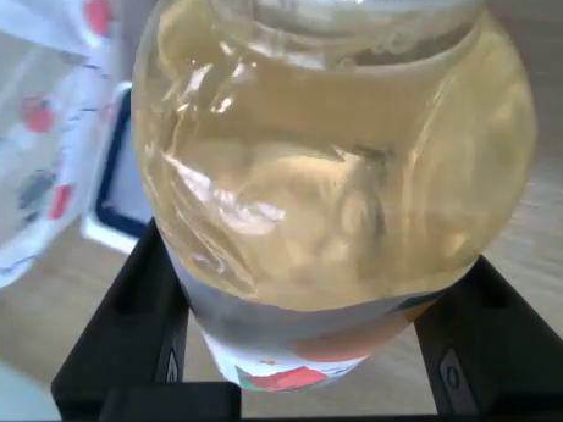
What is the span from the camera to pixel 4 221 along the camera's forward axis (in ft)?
0.997

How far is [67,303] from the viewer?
0.298 m

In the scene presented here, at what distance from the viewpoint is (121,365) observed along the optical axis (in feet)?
0.222

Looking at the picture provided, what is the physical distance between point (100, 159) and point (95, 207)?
31mm

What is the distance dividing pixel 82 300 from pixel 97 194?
0.103 metres

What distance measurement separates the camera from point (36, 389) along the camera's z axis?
29.3cm

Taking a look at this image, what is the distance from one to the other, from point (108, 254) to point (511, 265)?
275 mm

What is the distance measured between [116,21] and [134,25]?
2.5 cm

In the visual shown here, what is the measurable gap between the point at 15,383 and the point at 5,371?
13mm

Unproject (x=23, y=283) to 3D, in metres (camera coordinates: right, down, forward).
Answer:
(-0.208, 0.059, 0.308)

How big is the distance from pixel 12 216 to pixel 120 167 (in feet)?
0.449

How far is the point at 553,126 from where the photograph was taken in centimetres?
25.5

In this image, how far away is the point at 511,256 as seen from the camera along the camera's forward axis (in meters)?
0.248

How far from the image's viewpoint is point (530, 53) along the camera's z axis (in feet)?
0.866

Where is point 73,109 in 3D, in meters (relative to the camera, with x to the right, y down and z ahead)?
(-0.137, -0.067, 0.254)

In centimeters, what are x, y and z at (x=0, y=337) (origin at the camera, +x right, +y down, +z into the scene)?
(-22.6, 10.2, 30.5)

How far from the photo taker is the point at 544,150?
10.00 inches

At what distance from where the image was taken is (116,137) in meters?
0.240
